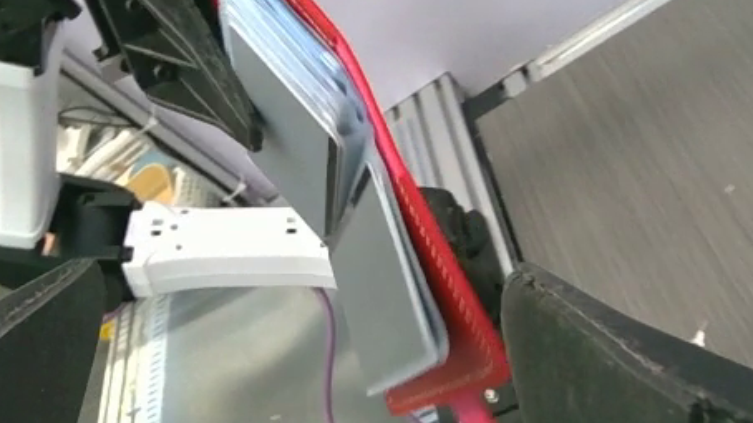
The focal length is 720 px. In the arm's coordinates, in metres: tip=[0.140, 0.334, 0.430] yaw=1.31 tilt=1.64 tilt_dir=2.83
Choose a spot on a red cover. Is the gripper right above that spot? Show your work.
Red cover: at (473, 369)
Where the gripper would land: (423, 369)
Error right in the image ≈ 0.006 m
Error up in the image ≈ 0.006 m
Image right, in the arm's axes = (cos(yaw), sin(yaw)) = (cos(1.31), sin(1.31)) = (0.258, 0.966)
Image up, in the arm's axes = (-sin(yaw), cos(yaw)) = (-0.966, 0.258)
Move = error right × image right + error up × image up = 0.006 × (0.258, 0.966) + 0.006 × (-0.966, 0.258) = (-0.004, 0.007) m
New position = tip + move = (0.140, 0.334) + (-0.004, 0.007) = (0.136, 0.341) m
Distance to move = √((-0.004)² + 0.007²) = 0.008 m
Lined up (within 0.02 m)? 0.008 < 0.02, so yes
